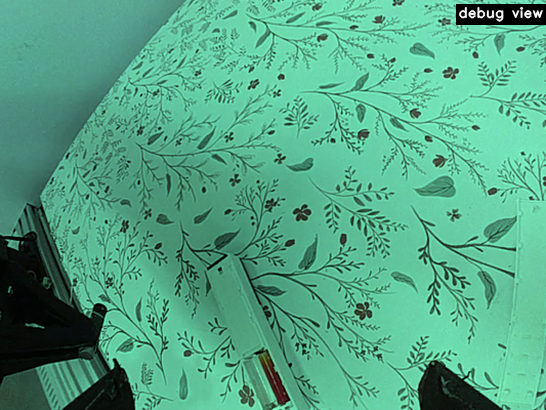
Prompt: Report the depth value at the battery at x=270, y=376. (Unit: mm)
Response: 246 mm

